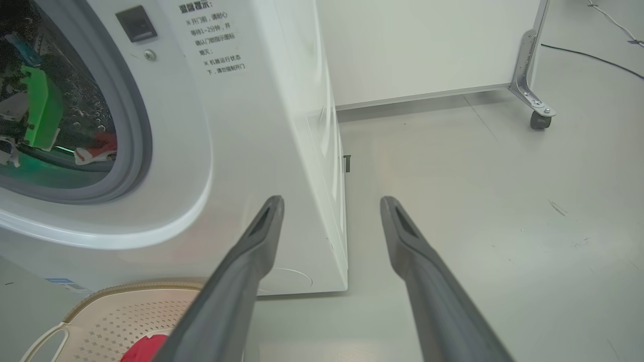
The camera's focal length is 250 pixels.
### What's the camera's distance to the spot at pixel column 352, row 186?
roughly 62.4 cm

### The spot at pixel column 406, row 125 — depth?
roughly 78.2 cm

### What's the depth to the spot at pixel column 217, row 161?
roughly 22.1 cm

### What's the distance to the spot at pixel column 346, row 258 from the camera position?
roughly 43.7 cm

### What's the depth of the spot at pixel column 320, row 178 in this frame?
roughly 28.1 cm

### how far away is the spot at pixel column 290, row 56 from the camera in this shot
roughly 19.9 cm

